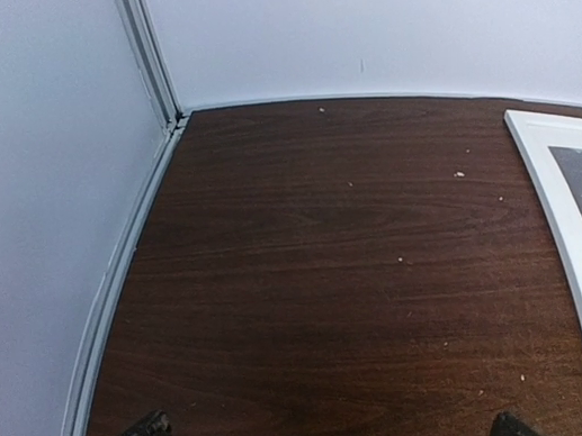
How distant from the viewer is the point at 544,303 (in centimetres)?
27.8

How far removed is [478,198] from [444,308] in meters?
0.145

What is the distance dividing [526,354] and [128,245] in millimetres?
407

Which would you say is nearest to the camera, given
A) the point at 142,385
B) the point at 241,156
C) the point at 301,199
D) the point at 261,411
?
the point at 261,411

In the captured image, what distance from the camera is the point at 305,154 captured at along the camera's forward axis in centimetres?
45.4

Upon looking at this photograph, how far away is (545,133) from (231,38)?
464 millimetres

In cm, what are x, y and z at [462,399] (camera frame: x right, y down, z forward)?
(12.7, 13.6, 24.1)

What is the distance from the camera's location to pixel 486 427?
22.2 cm

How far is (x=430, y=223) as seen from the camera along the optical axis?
0.359m

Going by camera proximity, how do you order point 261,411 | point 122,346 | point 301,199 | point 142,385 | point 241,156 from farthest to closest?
point 241,156, point 301,199, point 122,346, point 142,385, point 261,411

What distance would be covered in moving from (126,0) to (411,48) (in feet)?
1.356

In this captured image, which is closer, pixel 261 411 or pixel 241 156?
pixel 261 411

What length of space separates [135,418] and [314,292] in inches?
7.51

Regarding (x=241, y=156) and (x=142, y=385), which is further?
(x=241, y=156)

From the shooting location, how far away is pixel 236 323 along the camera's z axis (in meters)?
0.316

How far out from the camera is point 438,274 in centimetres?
31.8

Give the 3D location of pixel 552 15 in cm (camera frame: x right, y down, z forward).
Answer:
(37.3, -31.0, 41.1)

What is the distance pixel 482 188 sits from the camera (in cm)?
38.2

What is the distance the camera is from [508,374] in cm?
24.6

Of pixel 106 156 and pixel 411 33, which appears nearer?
pixel 106 156

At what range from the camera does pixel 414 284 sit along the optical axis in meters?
0.316

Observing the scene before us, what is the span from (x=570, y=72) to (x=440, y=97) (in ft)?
0.777

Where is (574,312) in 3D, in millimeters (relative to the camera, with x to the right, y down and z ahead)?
(254, 83, 266)
